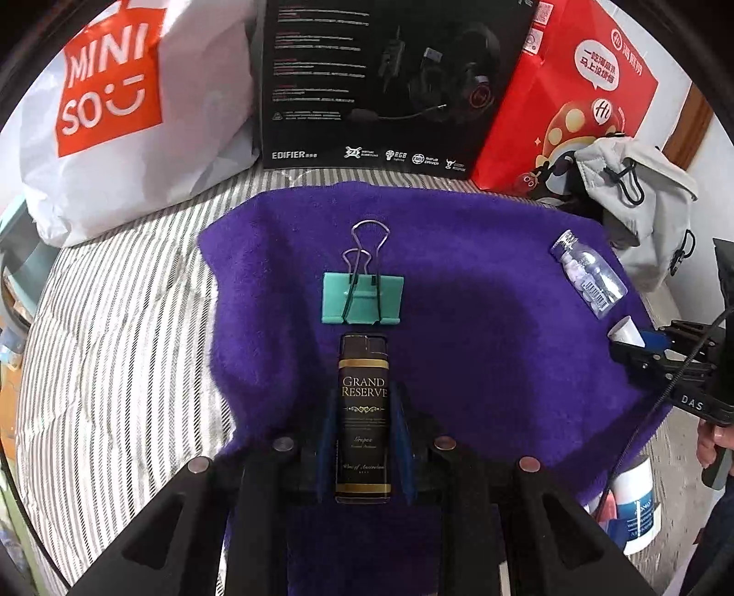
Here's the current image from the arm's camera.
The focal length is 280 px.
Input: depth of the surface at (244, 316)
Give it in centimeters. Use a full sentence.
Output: The depth of the surface at (244, 316) is 11.2 centimeters.
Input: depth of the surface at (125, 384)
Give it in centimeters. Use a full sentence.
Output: The depth of the surface at (125, 384) is 11.6 centimeters.
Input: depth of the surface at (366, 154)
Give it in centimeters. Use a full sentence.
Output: The depth of the surface at (366, 154) is 22.6 centimeters.
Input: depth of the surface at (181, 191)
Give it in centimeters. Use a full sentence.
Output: The depth of the surface at (181, 191) is 16.8 centimeters.
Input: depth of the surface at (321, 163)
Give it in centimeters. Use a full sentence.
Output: The depth of the surface at (321, 163) is 22.7 centimeters.
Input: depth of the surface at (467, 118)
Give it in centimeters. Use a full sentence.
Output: The depth of the surface at (467, 118) is 19.8 centimeters.
